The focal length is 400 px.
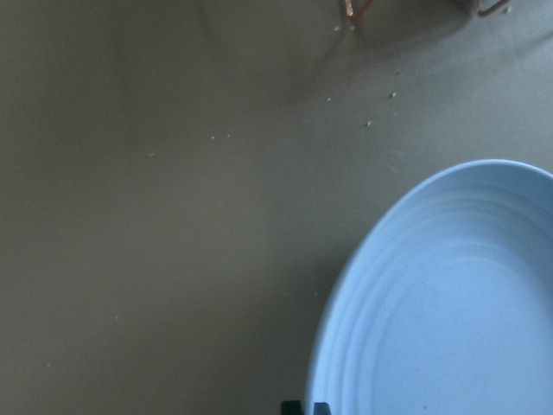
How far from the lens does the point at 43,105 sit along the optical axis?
0.19m

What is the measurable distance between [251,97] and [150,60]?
0.178 ft

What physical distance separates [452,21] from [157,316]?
0.797 feet

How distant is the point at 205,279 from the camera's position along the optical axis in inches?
7.96

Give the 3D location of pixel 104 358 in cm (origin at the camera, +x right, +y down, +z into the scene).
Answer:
(-8.2, 7.0, 19.0)

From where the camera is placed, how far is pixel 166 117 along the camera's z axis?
0.670 ft

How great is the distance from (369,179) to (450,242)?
0.05m

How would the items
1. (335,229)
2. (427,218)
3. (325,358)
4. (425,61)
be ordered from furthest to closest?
(425,61) > (335,229) > (427,218) > (325,358)

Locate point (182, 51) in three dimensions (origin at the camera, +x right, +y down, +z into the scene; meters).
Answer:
(-0.049, -0.082, 0.208)

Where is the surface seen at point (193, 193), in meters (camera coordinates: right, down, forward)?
(-0.043, -0.008, 0.204)

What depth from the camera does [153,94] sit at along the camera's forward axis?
8.01 inches

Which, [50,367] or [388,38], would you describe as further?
[388,38]

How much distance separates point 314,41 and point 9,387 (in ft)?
0.75

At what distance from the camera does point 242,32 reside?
0.710ft

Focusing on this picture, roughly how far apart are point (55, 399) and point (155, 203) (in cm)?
10.1

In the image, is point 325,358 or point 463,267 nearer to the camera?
point 325,358

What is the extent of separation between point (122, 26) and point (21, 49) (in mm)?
48

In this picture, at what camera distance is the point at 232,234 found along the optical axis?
20.7 centimetres

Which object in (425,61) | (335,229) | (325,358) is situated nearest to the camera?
(325,358)

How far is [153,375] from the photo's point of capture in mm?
195

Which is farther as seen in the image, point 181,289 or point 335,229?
point 335,229

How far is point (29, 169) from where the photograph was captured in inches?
7.40

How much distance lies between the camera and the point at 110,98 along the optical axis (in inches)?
7.81
